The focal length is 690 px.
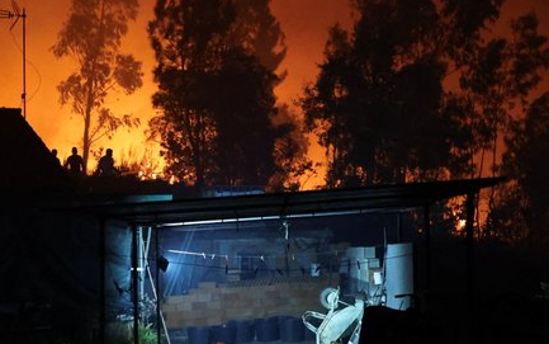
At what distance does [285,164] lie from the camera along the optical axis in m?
33.3

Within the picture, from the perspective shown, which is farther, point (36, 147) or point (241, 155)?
point (241, 155)

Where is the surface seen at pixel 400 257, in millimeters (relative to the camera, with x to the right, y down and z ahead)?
(2274, 1553, 12842)

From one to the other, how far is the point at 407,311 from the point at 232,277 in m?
9.83

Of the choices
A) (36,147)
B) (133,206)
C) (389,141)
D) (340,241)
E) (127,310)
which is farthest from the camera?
(389,141)

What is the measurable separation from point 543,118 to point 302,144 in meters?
11.2

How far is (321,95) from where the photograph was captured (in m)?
29.3

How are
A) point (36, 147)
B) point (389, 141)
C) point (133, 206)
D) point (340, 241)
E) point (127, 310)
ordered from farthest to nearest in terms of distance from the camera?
point (389, 141) → point (340, 241) → point (36, 147) → point (127, 310) → point (133, 206)

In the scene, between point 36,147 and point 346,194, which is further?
point 36,147

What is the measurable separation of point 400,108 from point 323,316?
16127 millimetres

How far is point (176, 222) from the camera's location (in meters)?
10.0

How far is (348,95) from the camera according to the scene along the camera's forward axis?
2908 centimetres

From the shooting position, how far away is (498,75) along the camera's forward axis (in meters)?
32.1

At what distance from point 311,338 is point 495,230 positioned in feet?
58.9

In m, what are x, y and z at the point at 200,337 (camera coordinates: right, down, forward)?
(-1.82, 4.07, 16.88)

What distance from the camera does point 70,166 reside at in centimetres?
2106

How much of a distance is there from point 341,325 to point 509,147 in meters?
22.7

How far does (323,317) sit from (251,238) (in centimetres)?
477

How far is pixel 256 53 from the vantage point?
1493 inches

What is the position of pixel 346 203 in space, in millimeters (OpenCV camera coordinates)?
(1030, 458, 10077)

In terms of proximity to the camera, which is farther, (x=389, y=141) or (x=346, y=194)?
(x=389, y=141)

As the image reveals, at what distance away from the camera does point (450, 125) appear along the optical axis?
29.7 m

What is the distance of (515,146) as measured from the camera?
109 ft
